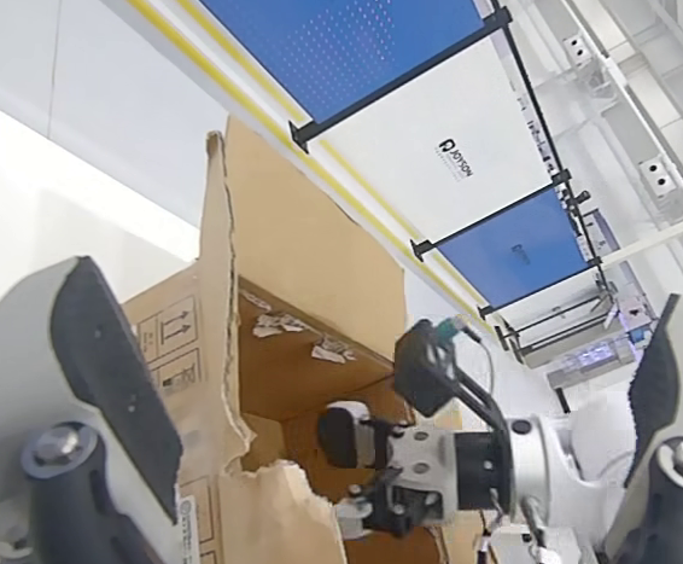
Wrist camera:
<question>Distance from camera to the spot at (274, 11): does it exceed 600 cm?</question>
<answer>No</answer>
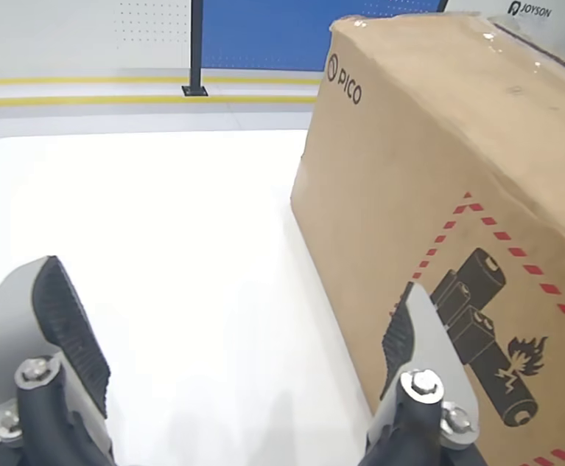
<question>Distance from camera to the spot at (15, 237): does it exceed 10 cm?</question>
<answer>Yes</answer>
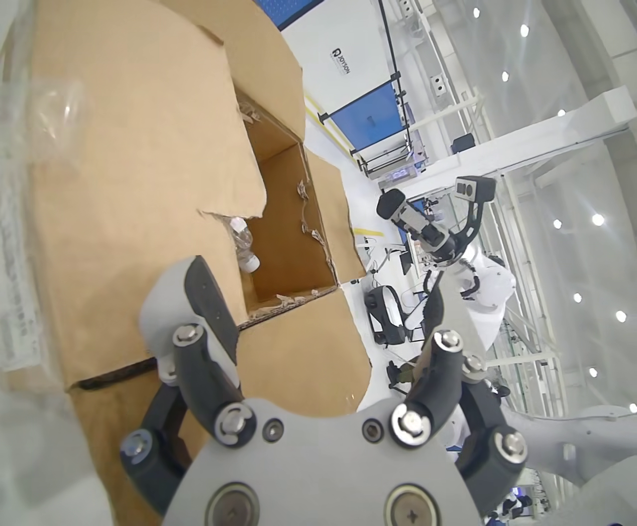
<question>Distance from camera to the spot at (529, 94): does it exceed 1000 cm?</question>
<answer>No</answer>
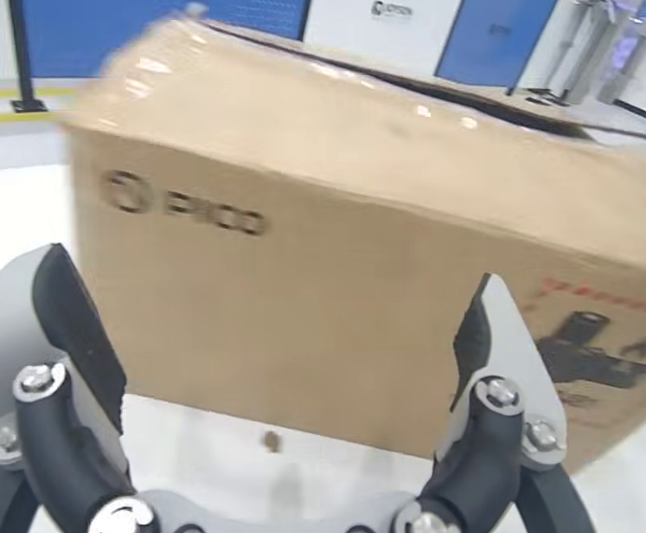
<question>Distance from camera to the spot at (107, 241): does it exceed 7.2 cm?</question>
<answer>Yes</answer>
